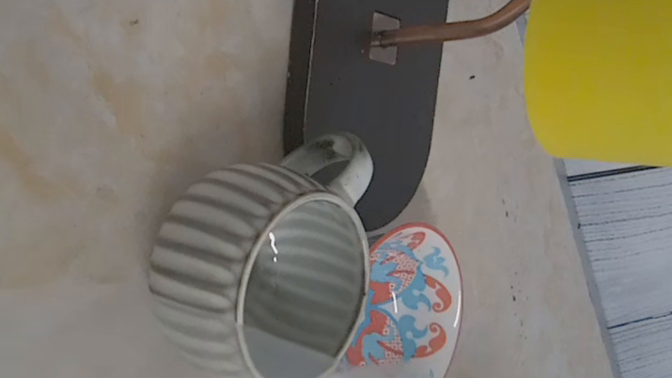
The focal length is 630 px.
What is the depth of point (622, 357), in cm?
76.8
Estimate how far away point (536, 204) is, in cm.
56.2
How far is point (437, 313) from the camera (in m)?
0.404
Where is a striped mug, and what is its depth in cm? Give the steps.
Location: (289, 321)
Edge pixels: (151, 253), (368, 263)
Size in the image = √((368 - 151)² + (263 - 253)²) = 217 px
Physical size ≈ 10.3 cm
Distance = focal length × physical size / size in the image = 630 × 10.3 / 217 = 29.9 cm
